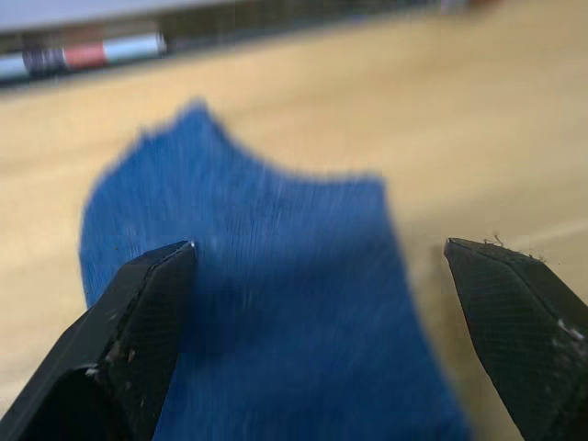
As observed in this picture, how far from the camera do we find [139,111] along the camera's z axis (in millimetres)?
117

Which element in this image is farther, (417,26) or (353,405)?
(417,26)

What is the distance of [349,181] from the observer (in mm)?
112

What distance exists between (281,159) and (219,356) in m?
0.060

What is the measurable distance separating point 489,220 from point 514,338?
0.047m

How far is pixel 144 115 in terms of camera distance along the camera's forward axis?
0.116 meters

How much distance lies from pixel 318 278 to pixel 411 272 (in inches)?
1.06

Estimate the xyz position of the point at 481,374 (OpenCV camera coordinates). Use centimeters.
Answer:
(4.9, 4.1, 9.2)

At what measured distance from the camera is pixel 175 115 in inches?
4.58

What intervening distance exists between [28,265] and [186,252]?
0.045 m

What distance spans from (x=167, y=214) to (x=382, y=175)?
0.221ft

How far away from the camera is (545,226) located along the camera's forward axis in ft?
0.364

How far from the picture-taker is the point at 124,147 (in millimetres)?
112

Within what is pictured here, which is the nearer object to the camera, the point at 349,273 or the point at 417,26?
the point at 349,273

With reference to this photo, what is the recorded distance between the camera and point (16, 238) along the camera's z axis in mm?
102

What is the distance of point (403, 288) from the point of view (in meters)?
0.100

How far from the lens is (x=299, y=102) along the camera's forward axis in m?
0.123

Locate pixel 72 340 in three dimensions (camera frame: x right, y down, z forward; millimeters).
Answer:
(-37, 20, 60)

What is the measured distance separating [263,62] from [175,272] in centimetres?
8.1

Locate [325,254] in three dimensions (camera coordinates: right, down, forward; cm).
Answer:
(0.9, 1.0, 10.2)
